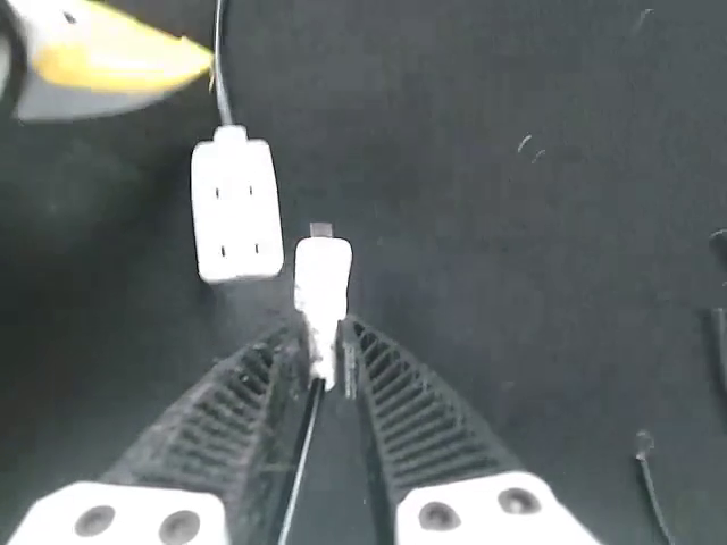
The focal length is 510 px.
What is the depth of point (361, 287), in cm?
21.2
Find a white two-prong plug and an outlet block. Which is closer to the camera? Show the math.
White two-prong plug: pixel (320, 274), depth ≈ 13.2 cm
Outlet block: pixel (236, 210), depth ≈ 18.6 cm
Comparison: 13.2 < 18.6
Closer to the camera: white two-prong plug
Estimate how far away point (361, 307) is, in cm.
21.1
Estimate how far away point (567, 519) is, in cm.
7.3
